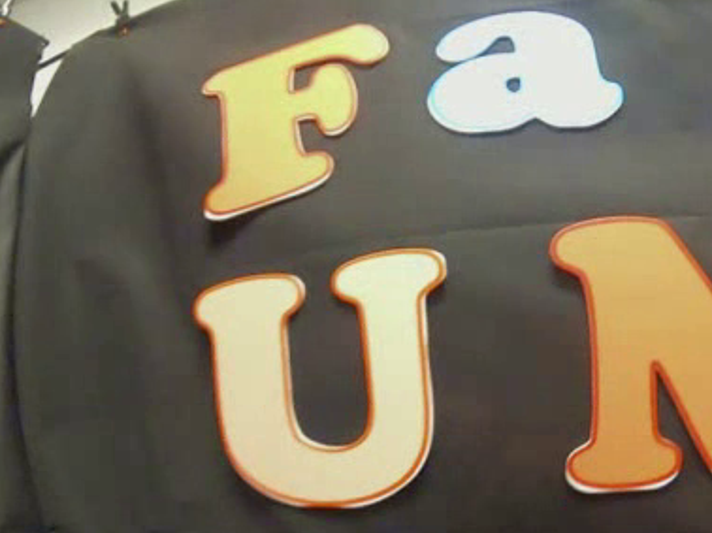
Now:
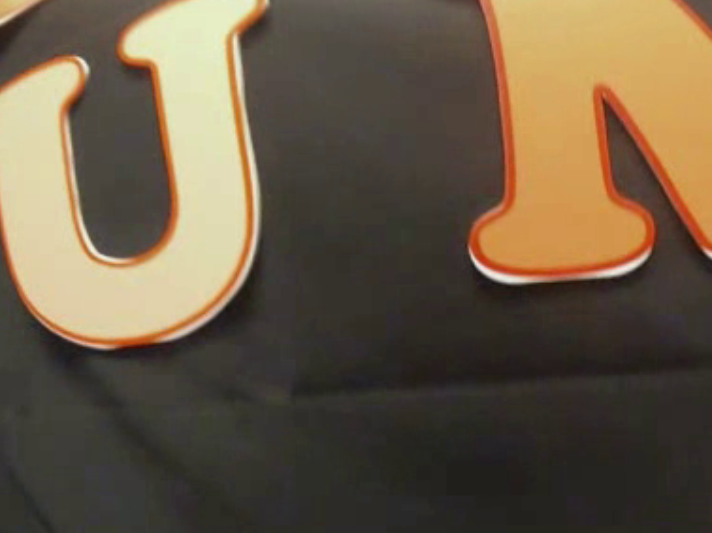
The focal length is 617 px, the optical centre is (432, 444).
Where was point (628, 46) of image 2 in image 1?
[674, 328]
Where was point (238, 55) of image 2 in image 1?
[424, 312]
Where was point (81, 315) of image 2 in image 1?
[281, 479]
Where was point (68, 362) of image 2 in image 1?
[257, 507]
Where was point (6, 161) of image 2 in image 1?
[227, 346]
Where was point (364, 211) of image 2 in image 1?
[501, 436]
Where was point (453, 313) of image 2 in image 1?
[551, 509]
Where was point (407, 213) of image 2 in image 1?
[529, 440]
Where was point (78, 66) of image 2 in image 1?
[295, 285]
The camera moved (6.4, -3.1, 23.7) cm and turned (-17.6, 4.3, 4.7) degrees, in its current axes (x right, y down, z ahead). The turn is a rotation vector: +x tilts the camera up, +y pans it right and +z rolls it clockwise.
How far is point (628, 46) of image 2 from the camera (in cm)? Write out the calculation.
In image 1: (674, 328)
Lens distortion: too large to triangulate
Depth ≈ 31.9 cm
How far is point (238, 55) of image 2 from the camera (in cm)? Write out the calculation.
In image 1: (424, 312)
Lens distortion: too large to triangulate
Depth ≈ 36.0 cm
